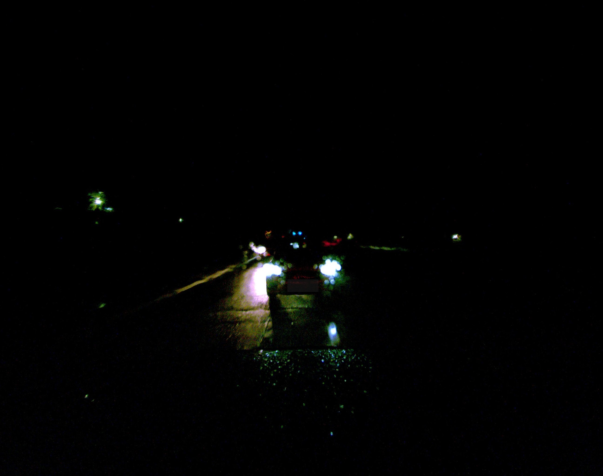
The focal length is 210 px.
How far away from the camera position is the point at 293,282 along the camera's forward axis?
523cm

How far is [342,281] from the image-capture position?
27.4 feet

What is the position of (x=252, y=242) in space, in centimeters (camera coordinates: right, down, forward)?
(-1561, 55, 6649)

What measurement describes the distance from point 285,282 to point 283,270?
12.3 inches

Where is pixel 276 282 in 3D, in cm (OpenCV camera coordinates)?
(-61, 100, 501)

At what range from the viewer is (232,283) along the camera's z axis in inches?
338

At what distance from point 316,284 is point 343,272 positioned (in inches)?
221

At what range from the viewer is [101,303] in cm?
583

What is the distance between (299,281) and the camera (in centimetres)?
486

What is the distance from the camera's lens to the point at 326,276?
5.56 m

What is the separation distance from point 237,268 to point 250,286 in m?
5.93

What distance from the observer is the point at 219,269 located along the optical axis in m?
11.3

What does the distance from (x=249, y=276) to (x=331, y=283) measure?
18.7 ft

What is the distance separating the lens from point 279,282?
4.95 metres

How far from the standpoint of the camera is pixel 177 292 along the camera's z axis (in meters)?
6.75

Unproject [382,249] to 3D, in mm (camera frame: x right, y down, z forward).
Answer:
(8134, 916, 21564)

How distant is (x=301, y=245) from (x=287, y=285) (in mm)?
2190

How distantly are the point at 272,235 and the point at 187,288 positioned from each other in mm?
64702
